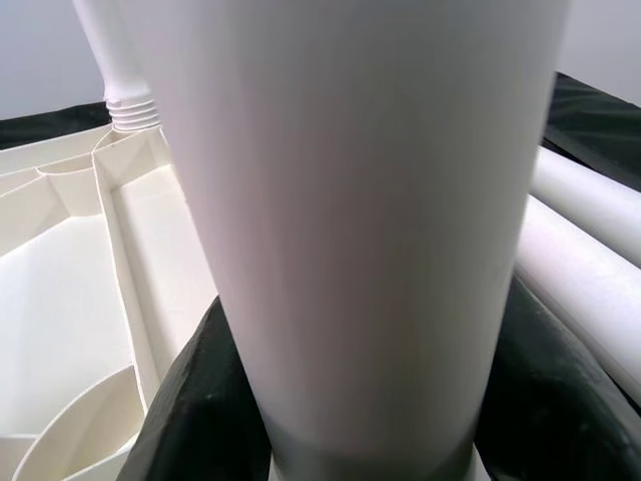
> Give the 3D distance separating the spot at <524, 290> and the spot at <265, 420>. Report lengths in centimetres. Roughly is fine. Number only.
5
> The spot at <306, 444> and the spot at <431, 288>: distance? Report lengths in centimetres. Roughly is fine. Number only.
3
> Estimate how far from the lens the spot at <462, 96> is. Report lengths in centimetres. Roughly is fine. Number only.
4
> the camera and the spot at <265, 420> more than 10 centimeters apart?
no
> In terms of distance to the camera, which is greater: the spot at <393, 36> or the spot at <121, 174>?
spot at <121, 174>
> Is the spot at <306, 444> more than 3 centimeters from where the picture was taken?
yes
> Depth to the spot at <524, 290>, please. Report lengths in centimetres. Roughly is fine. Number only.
7
